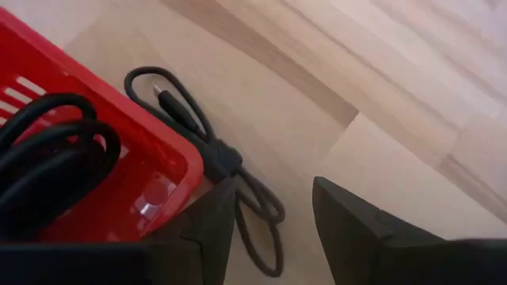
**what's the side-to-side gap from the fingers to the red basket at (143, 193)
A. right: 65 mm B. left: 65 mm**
B

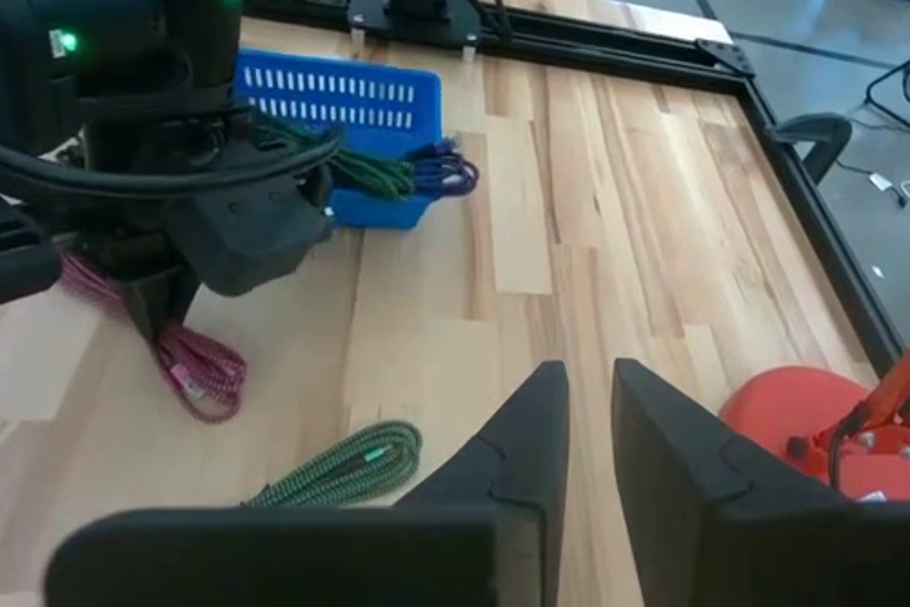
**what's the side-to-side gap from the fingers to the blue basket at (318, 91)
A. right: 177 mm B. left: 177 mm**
B

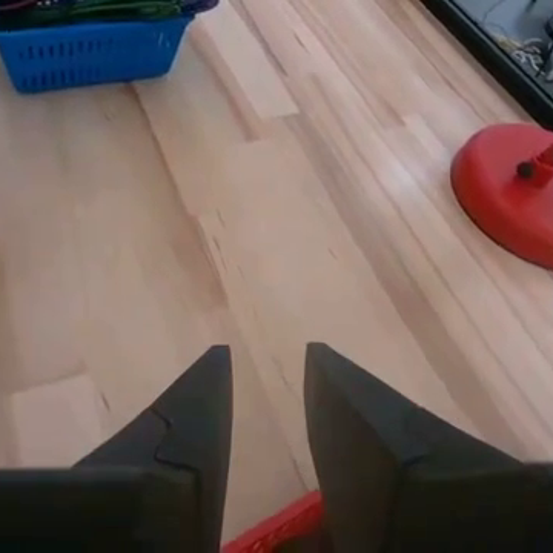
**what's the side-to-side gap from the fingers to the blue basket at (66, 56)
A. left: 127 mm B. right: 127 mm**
A

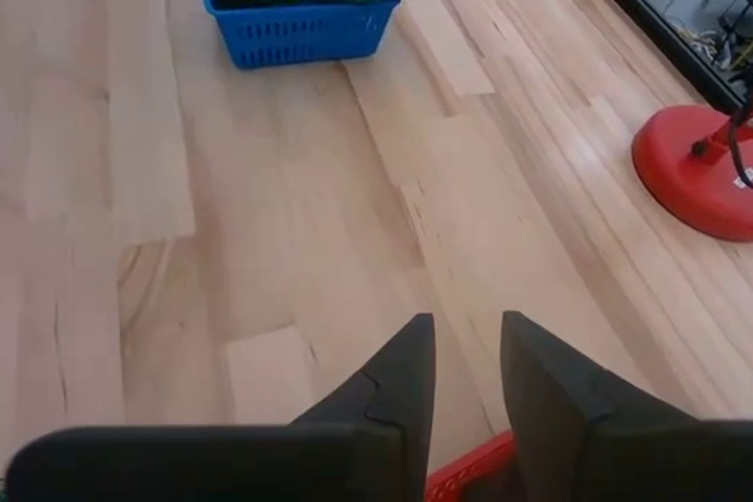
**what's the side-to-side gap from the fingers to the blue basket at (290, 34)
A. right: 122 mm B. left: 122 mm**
B

